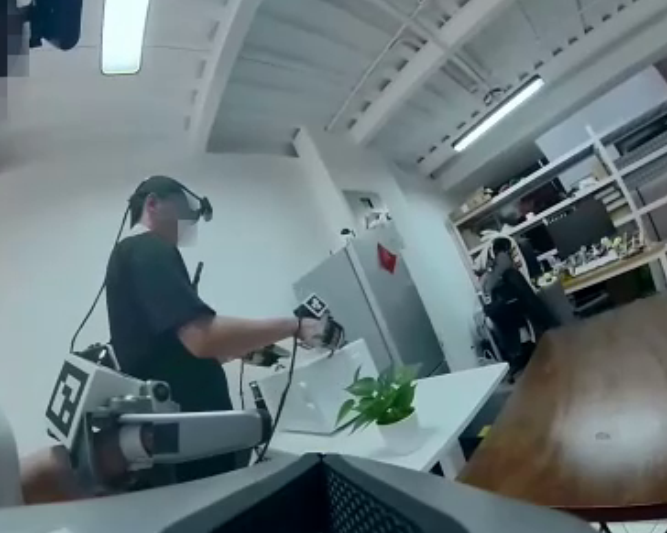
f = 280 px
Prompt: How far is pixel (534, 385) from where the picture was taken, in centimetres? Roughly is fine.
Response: 60 centimetres.

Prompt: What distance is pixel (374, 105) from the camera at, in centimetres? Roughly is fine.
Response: 255 centimetres.

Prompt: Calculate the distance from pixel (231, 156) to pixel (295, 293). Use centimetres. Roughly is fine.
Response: 127 centimetres.

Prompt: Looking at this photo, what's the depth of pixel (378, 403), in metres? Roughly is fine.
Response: 0.54 metres.

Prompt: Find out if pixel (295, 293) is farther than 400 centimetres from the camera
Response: No.

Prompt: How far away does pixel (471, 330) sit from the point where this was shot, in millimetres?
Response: 2853 millimetres.

